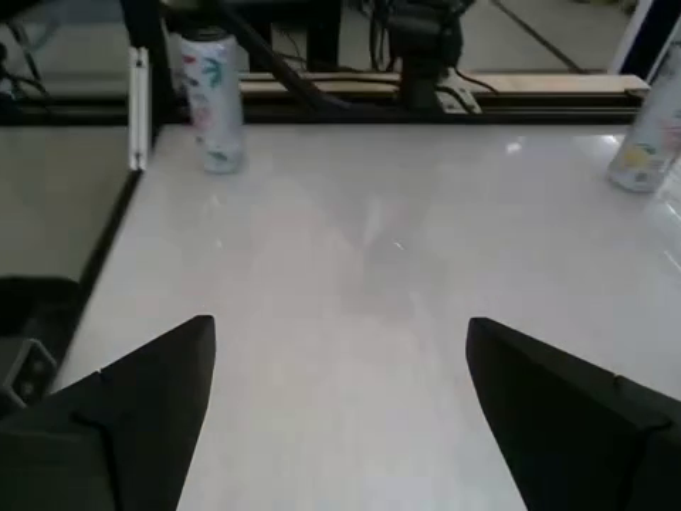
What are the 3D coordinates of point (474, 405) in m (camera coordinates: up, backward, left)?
(-0.115, -0.362, -0.101)

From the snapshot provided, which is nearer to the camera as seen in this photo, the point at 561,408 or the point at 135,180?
the point at 561,408

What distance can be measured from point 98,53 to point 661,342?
9.807 feet

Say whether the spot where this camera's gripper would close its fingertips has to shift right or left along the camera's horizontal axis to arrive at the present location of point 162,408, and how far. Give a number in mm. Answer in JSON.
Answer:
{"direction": "left", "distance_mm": 30}

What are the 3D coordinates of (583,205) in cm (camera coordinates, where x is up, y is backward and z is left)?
(5.9, -56.3, -28.2)

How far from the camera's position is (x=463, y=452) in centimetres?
33.4

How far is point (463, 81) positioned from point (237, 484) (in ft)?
2.254

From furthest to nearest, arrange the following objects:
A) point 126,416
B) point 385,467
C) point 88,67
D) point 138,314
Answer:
point 88,67 > point 138,314 > point 385,467 > point 126,416

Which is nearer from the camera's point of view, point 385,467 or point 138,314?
point 385,467

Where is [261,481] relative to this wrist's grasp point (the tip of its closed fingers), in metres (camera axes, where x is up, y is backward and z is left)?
(-0.134, -0.196, 0.054)

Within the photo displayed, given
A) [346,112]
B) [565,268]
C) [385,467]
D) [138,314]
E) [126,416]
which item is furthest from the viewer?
[346,112]

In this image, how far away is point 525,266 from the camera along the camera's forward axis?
0.479 meters

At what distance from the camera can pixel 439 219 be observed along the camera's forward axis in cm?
52.6

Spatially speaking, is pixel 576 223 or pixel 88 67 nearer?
pixel 576 223

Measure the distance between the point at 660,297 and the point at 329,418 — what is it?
341mm

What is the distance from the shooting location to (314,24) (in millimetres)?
1103

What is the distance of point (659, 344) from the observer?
419mm

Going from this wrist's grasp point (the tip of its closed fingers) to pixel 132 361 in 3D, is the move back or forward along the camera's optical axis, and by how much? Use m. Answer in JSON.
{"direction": "back", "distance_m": 0.034}

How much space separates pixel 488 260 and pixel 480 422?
0.598 ft

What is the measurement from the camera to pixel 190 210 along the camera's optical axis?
1.656ft

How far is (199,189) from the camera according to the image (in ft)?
1.753

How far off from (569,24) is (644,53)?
5.826 feet

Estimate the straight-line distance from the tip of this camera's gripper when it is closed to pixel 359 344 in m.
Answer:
0.291

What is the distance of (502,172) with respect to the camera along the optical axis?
23.82 inches

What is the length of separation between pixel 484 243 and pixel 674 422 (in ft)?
1.476

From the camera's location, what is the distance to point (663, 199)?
58.1 centimetres

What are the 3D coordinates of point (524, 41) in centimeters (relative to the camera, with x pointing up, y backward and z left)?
(156.1, -348.4, -133.1)
